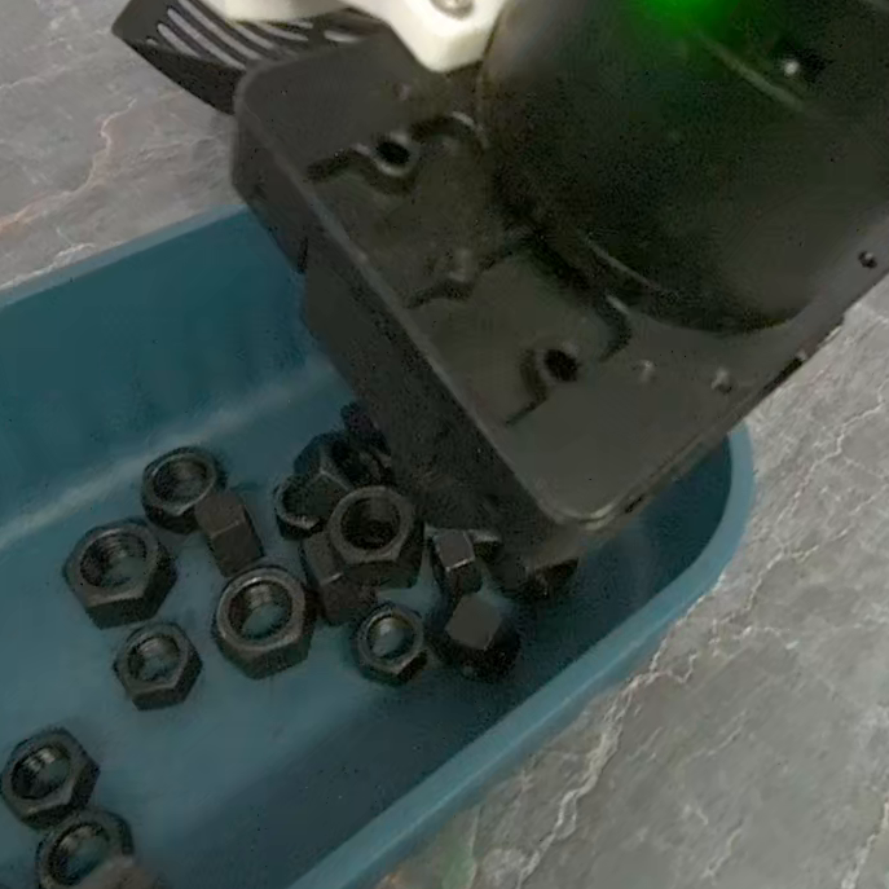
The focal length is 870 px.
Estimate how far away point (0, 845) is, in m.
0.204
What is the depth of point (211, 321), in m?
0.260
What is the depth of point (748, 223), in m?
0.093
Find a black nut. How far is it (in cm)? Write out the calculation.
Position in the image: (259, 619)
Endpoints: (253, 568), (271, 673)
Span in pixels = √((271 − 253)² + (673 − 568)²) = 107 px
Physical span ≈ 2.7 cm
Depth = focal length × physical span ÷ span in pixels = 870 × 2.7 ÷ 107 = 22.0 cm
